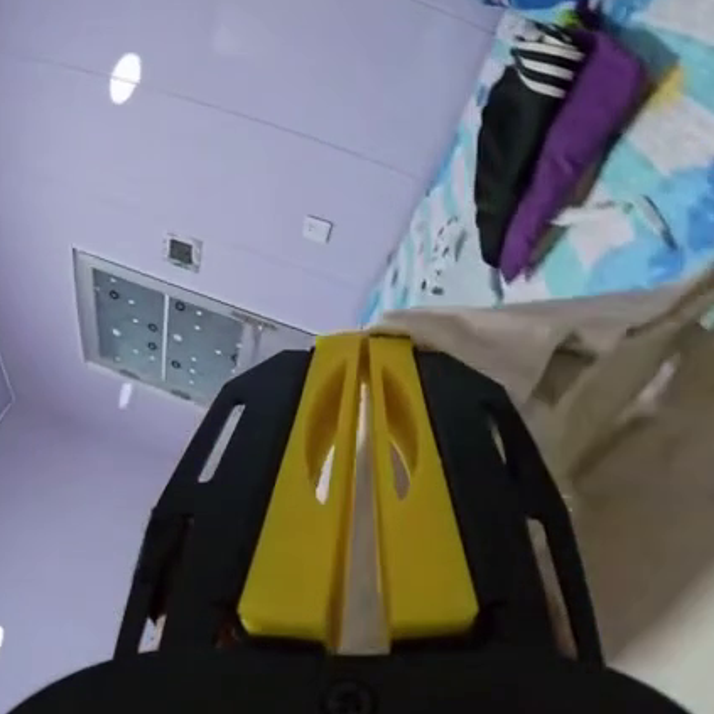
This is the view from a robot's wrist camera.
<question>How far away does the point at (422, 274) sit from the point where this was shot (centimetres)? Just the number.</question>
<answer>128.3</answer>
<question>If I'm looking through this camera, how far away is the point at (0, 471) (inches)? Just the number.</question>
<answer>112.7</answer>
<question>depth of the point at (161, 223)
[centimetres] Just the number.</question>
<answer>192.0</answer>
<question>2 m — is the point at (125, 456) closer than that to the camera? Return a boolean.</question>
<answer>false</answer>
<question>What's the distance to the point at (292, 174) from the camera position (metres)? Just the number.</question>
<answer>1.682</answer>
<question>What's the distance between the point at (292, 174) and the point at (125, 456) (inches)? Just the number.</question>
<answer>100.9</answer>
